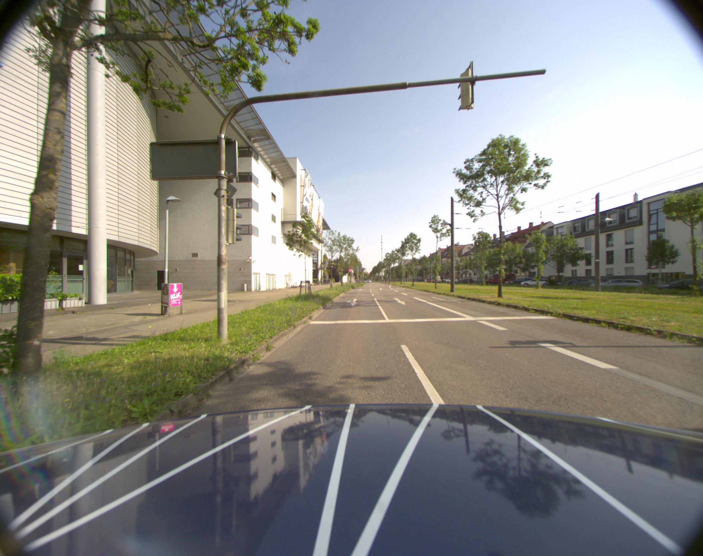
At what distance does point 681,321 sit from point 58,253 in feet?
84.9

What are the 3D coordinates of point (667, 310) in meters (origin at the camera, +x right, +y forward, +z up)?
(12.73, 9.99, -1.19)

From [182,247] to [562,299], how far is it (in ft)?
112

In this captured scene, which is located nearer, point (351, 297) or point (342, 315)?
point (342, 315)

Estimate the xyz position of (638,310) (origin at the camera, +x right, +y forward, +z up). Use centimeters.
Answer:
(1141, 988, -119)

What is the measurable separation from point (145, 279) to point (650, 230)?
6573 centimetres

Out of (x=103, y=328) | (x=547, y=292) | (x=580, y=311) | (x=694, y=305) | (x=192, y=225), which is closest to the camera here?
(x=103, y=328)

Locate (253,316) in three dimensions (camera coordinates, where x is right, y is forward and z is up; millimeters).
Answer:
(-3825, 9501, -1356)

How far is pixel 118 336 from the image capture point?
6.83 meters

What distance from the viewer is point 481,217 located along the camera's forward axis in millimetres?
16169

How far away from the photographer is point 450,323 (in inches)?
340

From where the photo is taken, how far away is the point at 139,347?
17.5 feet

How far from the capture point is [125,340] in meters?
6.56

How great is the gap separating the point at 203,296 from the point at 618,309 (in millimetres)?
23794

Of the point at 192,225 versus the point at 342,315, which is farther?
the point at 192,225

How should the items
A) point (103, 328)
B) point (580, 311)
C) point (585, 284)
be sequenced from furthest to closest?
1. point (585, 284)
2. point (580, 311)
3. point (103, 328)

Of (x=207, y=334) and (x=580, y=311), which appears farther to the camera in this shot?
(x=580, y=311)

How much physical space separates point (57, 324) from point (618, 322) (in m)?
17.6

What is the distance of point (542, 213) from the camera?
69.3 ft

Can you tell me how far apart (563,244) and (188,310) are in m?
47.9

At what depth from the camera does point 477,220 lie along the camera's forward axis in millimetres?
16637

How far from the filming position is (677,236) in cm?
3148

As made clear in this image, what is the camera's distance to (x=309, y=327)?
29.0 ft
